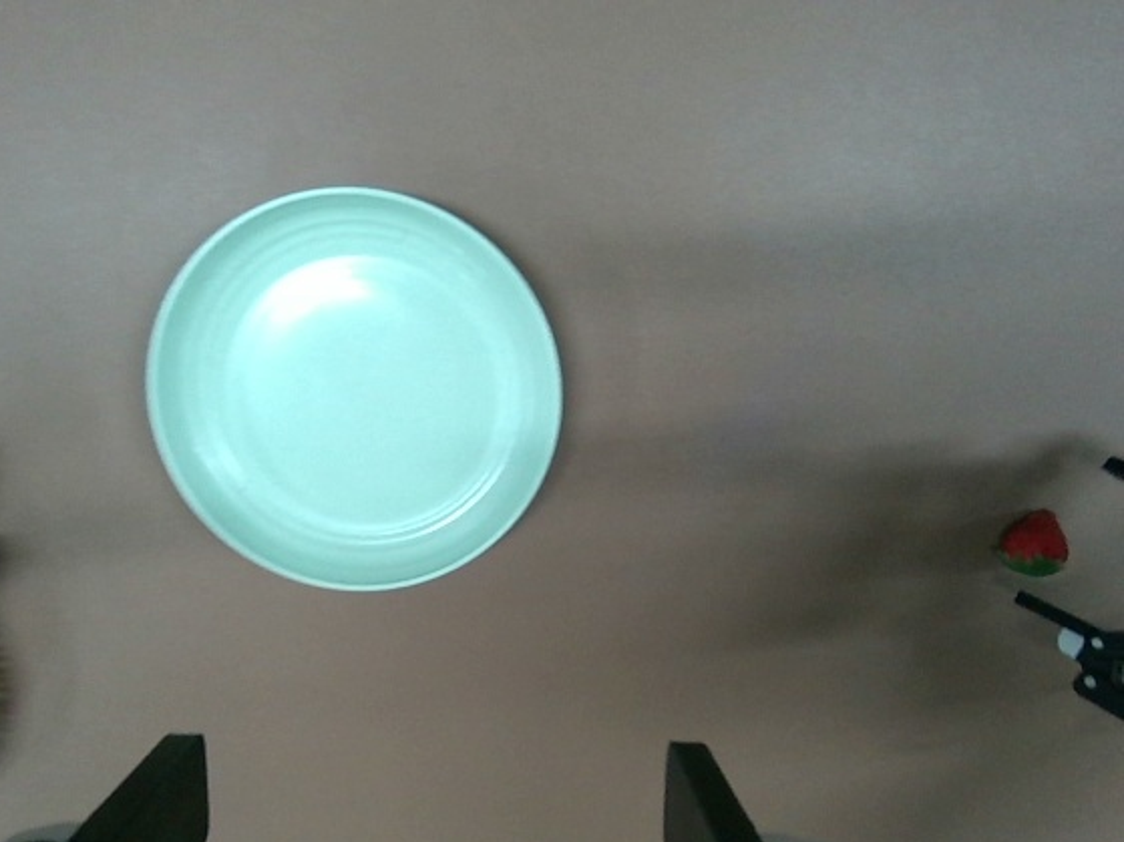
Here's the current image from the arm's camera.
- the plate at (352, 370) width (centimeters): 19.8
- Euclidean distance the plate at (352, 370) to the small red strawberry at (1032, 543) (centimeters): 37.4
